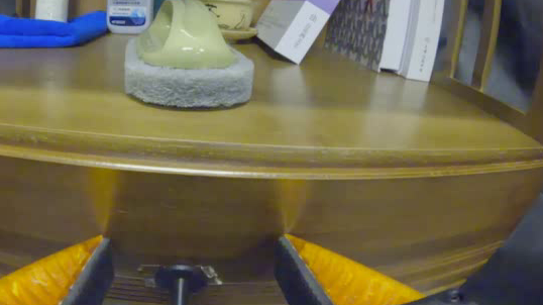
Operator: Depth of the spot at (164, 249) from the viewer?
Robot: 14 centimeters
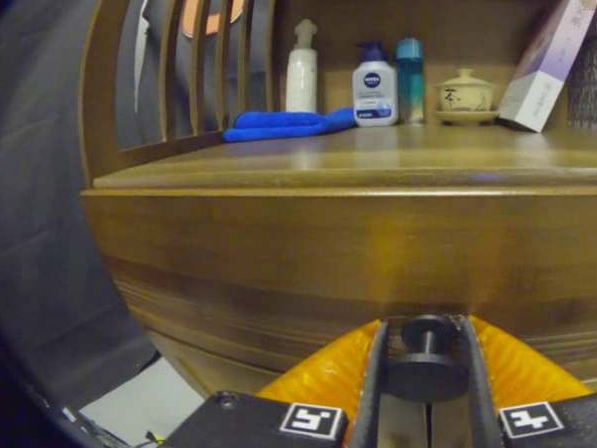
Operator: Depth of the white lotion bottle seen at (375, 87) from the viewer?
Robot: 39 centimeters
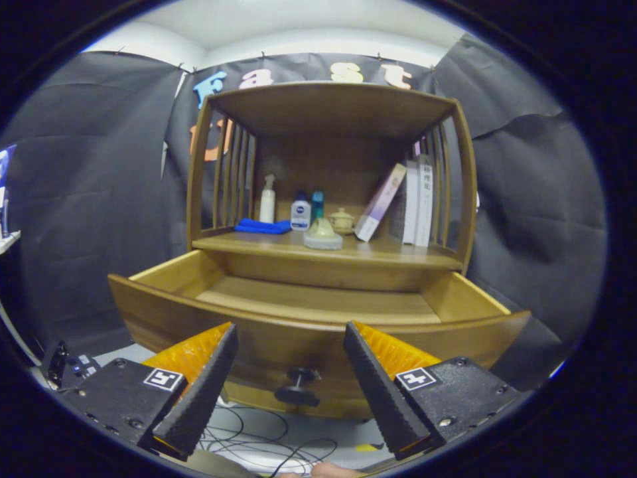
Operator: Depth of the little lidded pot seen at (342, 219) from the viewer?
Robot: 61 centimeters
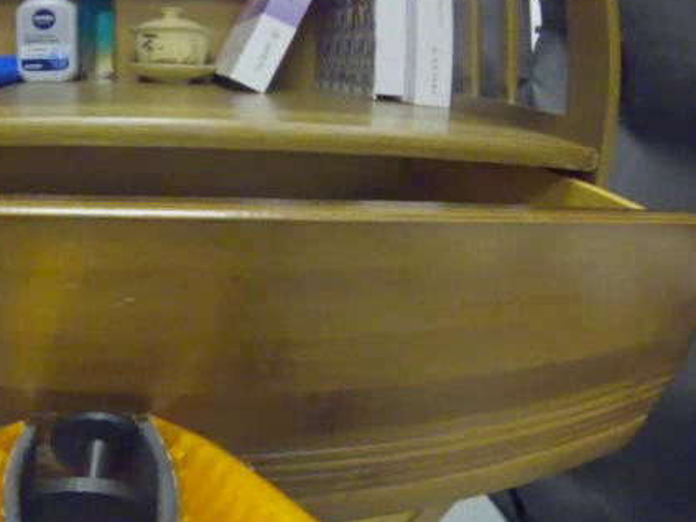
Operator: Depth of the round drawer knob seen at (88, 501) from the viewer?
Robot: 9 centimeters
